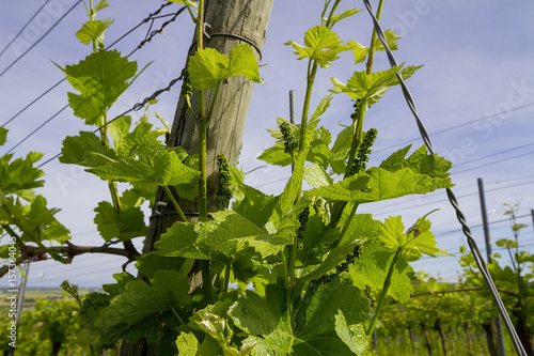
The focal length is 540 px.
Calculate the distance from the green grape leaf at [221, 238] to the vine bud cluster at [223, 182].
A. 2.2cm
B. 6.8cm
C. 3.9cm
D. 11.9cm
D
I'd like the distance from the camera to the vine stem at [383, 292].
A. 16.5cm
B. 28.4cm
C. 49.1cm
C
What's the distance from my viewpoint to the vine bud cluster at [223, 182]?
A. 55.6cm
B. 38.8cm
A
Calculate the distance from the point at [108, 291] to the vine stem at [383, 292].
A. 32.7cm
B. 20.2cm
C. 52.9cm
A
